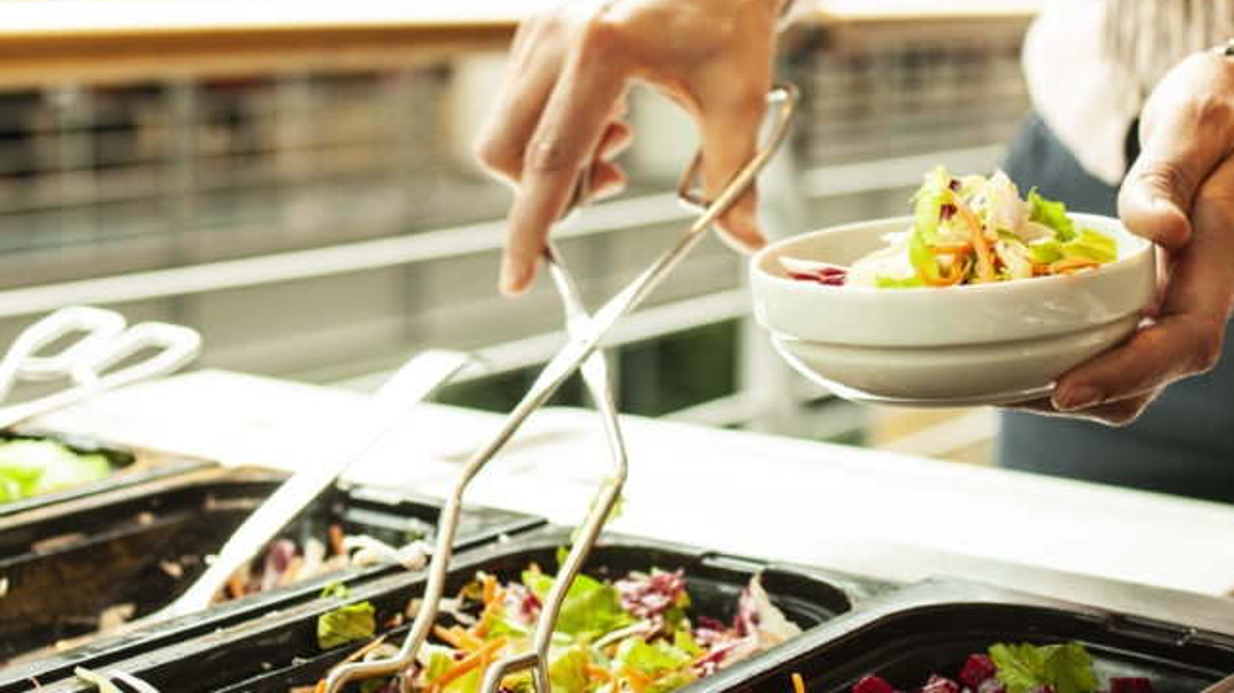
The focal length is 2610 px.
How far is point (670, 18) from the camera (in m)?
1.188
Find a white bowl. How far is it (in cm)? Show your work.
Pixel: (947, 323)
Opposite edges: (760, 323), (1137, 317)
Span in the image = sqrt((1137 - 760)^2 + (323 - 317)^2) = 377 px
Actual span: about 13.4 cm
Distance = focal length * actual span / span in the image = 2610 * 13.4 / 377 = 92.8 cm
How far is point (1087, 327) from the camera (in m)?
0.932
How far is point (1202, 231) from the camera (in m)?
0.988
